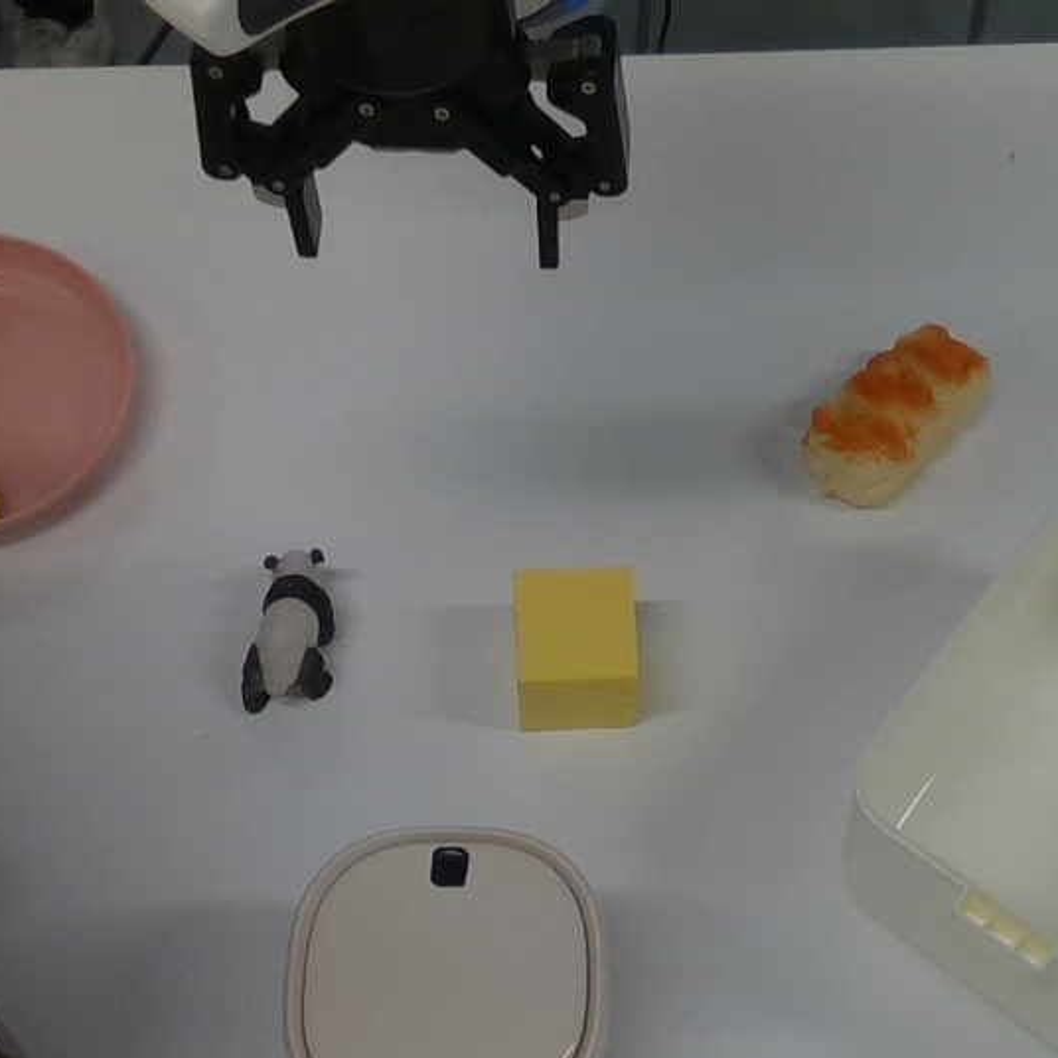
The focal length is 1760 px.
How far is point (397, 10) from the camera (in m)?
0.531
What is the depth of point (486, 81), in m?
0.589
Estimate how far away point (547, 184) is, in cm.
63.2
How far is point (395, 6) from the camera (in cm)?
53.0
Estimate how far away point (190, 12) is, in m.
0.477
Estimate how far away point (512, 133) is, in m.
0.621
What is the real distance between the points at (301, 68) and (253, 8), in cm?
10.2
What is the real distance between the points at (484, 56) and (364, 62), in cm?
4.1
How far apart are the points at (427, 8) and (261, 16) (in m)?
0.061
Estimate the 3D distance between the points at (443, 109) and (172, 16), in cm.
12.5
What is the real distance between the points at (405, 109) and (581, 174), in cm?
6.8
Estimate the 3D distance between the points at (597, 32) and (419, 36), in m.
0.078
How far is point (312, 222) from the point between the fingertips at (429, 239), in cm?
4.5
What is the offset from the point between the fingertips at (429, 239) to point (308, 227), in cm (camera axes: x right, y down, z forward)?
-4.4, 0.0, -1.5
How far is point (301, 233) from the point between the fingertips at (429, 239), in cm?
4.9
